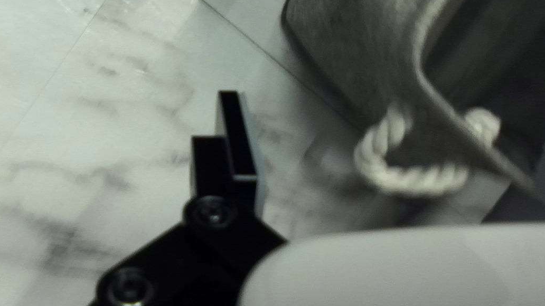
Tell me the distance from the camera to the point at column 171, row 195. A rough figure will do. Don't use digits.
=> Forty centimetres
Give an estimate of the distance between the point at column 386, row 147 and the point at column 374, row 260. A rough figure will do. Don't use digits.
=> Twenty-nine centimetres
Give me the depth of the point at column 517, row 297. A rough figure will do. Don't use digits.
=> Eight centimetres
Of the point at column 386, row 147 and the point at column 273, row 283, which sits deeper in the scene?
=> The point at column 386, row 147
